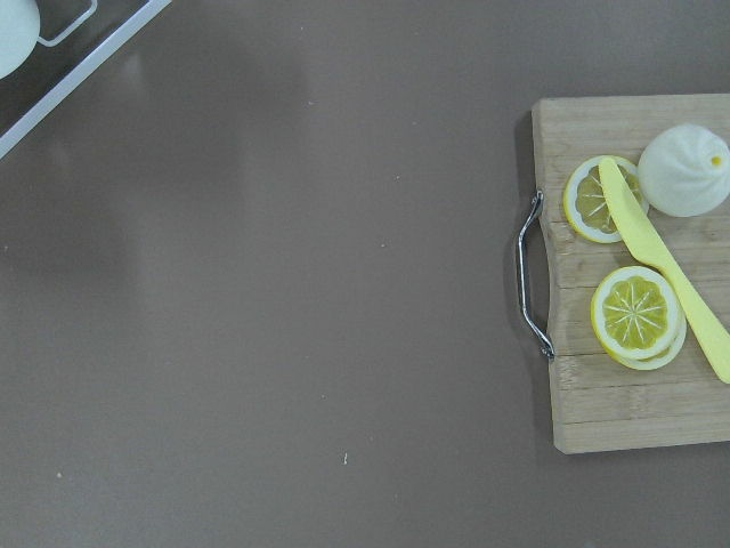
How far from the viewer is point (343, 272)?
0.364 metres

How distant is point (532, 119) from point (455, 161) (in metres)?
0.061

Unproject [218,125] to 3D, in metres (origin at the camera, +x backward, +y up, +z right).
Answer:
(-0.363, 0.104, -0.101)

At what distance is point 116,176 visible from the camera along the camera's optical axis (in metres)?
0.358

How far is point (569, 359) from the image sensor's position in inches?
13.91

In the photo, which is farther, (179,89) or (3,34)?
(179,89)

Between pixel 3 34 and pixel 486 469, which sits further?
pixel 486 469

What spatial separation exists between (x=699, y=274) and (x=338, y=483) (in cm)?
28.4

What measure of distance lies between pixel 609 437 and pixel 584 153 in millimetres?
191

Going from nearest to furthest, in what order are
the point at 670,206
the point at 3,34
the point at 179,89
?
the point at 3,34 < the point at 670,206 < the point at 179,89

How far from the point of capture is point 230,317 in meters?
0.358

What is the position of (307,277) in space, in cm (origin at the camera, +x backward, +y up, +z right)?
(-36.2, -0.1, -4.0)

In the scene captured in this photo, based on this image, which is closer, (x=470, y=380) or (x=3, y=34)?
(x=3, y=34)

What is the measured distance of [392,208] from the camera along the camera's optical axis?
367mm

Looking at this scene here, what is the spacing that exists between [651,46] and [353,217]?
25.1cm

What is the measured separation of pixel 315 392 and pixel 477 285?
13.3cm

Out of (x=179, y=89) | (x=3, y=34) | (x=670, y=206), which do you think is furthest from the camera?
(x=179, y=89)

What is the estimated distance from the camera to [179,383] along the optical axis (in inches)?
13.97

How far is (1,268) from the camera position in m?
0.351

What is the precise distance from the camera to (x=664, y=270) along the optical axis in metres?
0.349

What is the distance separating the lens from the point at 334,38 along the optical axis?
370mm

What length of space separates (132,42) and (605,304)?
0.360m

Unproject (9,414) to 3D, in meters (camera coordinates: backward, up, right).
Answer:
(-0.348, -0.091, -0.235)
